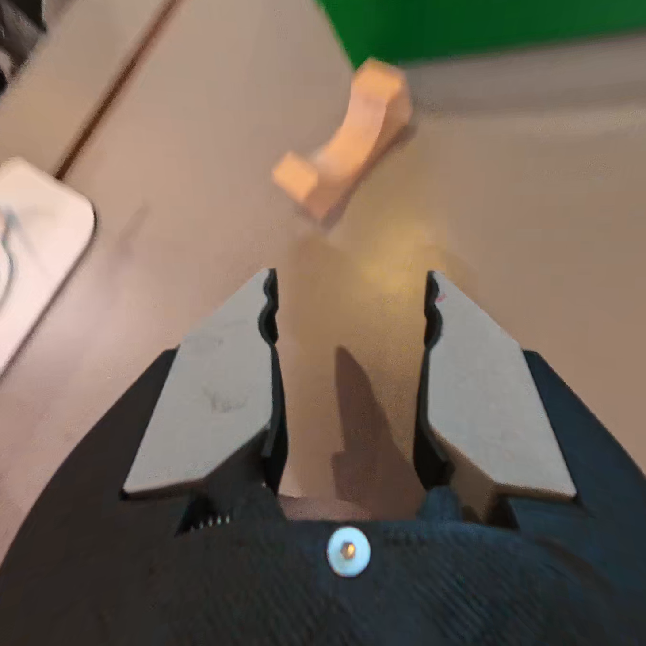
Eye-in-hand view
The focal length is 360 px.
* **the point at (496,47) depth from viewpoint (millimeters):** 194
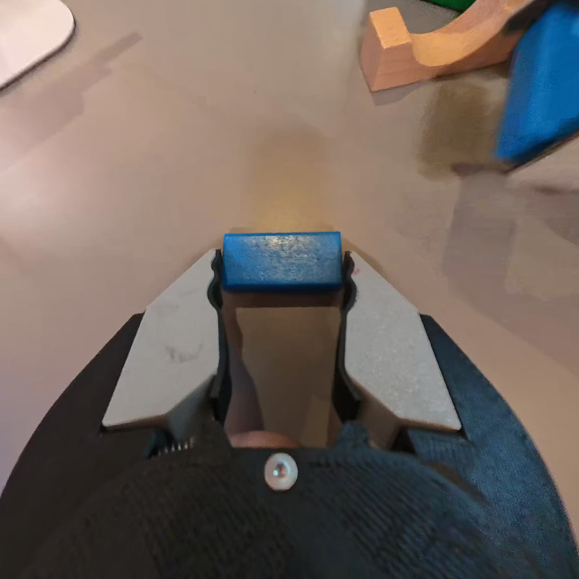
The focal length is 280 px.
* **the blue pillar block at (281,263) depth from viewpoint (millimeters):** 140
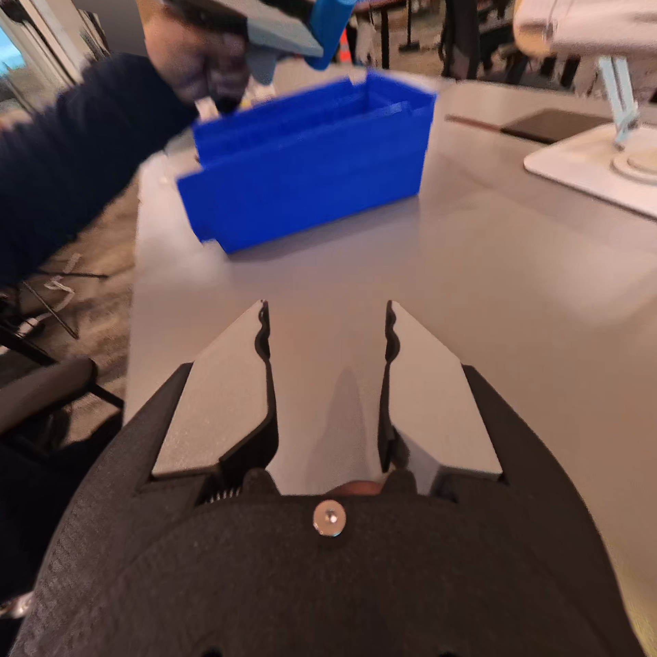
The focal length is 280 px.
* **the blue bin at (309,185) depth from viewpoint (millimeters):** 311
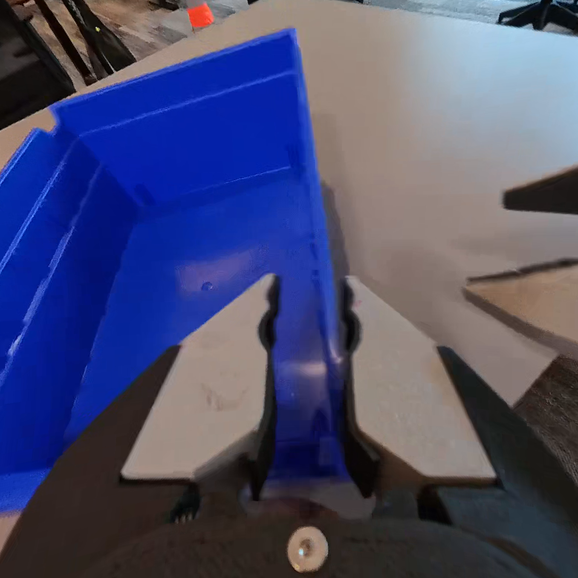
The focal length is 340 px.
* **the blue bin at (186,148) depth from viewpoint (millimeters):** 327
